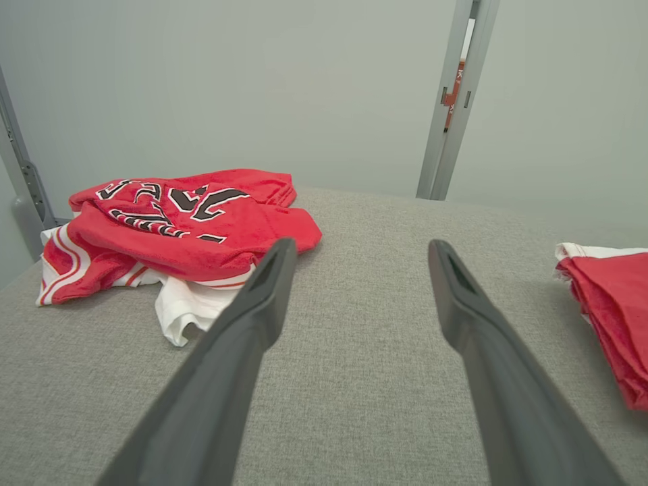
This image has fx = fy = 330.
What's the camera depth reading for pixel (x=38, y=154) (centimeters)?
82.7 cm

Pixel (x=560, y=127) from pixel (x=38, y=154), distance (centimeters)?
123.4 cm

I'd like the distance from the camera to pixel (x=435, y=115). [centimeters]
69.3 cm

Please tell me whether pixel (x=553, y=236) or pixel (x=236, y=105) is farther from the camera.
Pixel (x=236, y=105)

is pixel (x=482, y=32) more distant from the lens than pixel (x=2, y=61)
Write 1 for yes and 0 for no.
0

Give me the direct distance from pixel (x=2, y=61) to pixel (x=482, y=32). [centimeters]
101.8 cm

